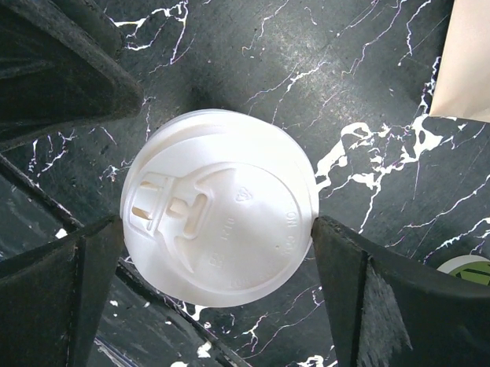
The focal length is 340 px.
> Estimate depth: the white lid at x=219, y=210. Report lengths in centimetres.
Depth: 14.0cm.
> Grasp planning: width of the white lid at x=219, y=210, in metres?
About 0.080m across.
